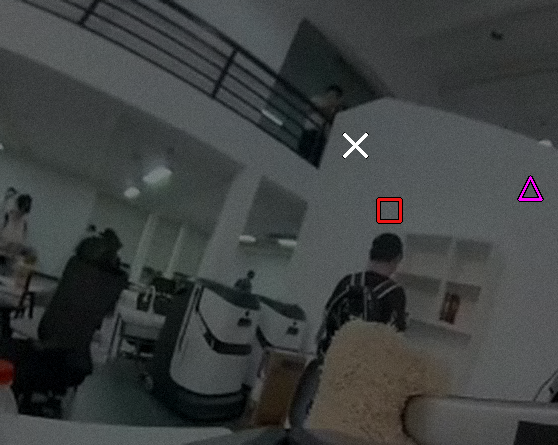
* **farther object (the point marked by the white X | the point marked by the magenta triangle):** The point marked by the white X.
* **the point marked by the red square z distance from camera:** 9 feet.
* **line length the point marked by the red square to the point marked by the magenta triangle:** 4 feet.
